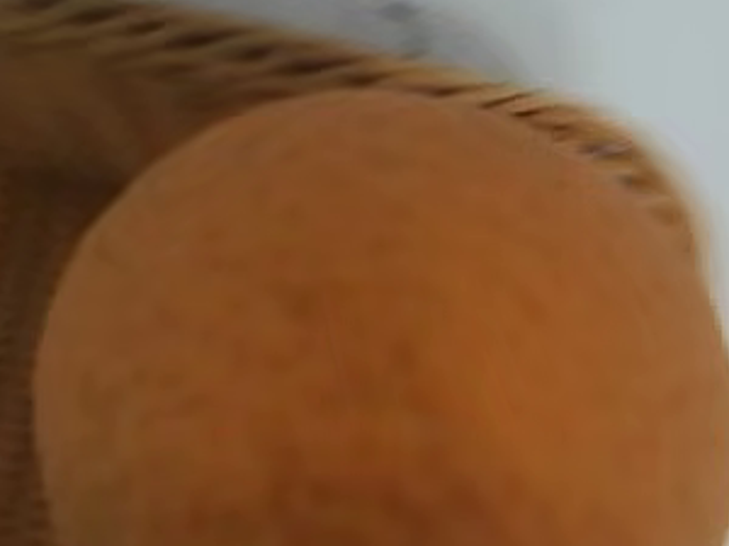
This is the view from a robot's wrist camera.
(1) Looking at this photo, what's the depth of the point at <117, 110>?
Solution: The point at <117, 110> appears at a camera distance of 294 mm.
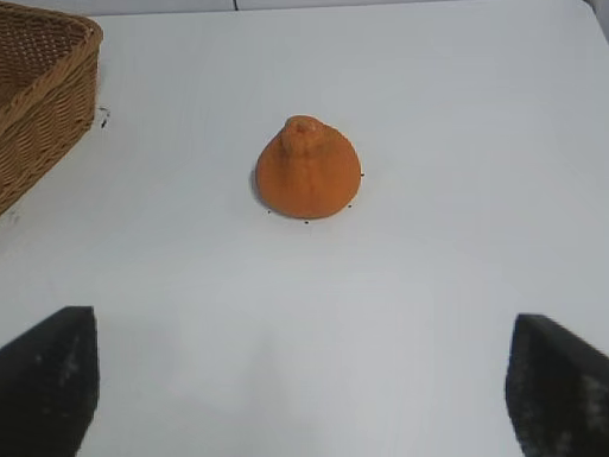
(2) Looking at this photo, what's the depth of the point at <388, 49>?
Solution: The point at <388, 49> appears at a camera distance of 619 mm.
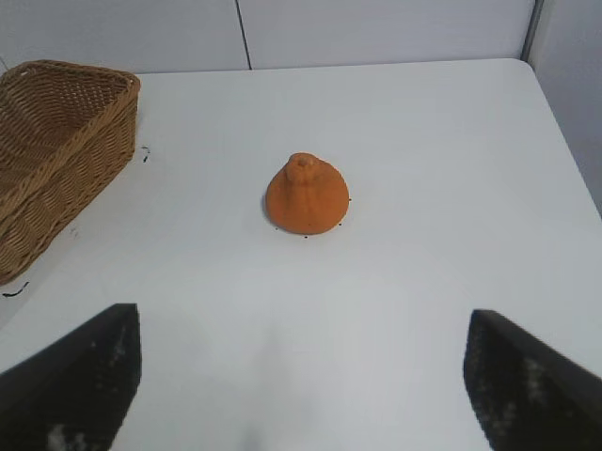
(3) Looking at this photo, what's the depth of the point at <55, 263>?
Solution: The point at <55, 263> appears at a camera distance of 473 mm.
